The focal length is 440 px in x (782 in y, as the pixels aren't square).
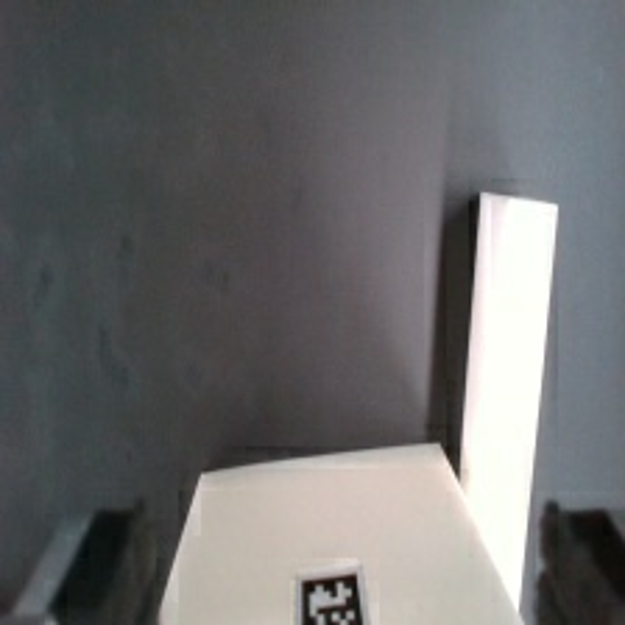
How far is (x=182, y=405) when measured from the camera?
21.5 cm

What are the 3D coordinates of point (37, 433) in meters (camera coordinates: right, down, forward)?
(-0.135, 0.034, 0.214)

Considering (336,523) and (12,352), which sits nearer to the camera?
(336,523)

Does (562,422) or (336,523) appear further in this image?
(562,422)

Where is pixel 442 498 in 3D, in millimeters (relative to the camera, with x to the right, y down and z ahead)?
(53, 45, 186)

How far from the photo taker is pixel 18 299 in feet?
0.677

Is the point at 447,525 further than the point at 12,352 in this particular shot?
No

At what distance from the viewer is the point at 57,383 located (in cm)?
21.1

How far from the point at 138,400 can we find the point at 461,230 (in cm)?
16.2

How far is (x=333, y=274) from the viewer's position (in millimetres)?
210

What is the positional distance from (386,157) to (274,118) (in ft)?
0.173

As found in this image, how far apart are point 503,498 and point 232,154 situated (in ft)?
0.488

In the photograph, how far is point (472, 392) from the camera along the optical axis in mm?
210

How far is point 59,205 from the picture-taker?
20.3cm

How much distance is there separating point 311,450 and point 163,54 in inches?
4.91

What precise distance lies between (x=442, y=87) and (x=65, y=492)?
211 mm

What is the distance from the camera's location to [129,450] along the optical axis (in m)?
0.216

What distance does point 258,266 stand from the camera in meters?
0.209

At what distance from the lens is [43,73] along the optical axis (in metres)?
0.196

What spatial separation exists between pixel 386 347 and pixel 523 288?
6.2 cm

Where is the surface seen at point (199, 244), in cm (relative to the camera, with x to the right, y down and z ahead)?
(-5.5, -1.7, 20.7)
